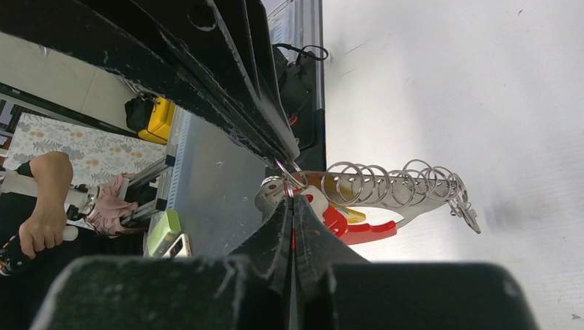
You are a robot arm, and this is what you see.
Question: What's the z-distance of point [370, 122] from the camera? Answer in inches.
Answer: It's about 17.3 in away.

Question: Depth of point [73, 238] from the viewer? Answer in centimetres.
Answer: Maybe 91.7 cm.

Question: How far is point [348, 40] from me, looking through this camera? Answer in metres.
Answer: It's roughly 0.528 m from the lens.

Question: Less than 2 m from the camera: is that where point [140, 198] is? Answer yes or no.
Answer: Yes.

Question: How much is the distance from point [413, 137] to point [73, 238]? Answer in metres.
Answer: I get 0.977 m.

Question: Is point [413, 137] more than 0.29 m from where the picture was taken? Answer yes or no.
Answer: Yes.

